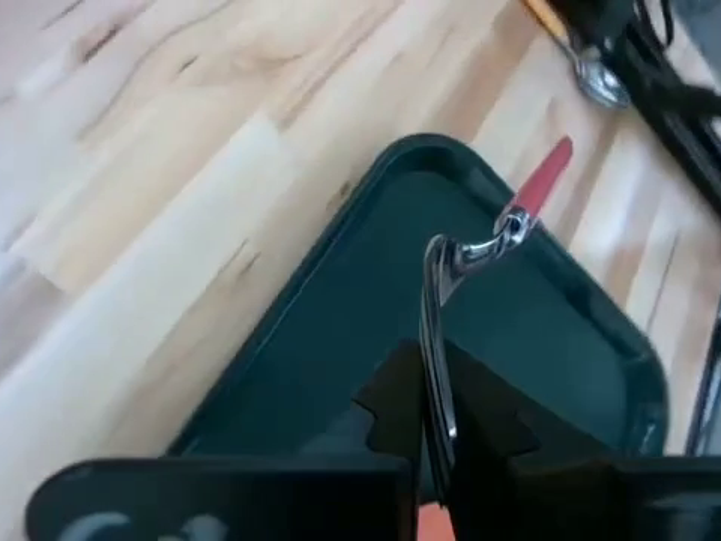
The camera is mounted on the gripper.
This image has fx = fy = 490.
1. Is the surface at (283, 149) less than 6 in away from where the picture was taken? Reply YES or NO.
NO
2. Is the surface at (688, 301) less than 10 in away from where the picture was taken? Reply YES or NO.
NO
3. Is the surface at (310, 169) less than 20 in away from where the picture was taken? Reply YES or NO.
YES
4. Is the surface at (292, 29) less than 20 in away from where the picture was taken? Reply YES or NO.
YES
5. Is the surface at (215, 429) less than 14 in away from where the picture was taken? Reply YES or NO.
YES
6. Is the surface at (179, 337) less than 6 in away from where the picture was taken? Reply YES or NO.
NO
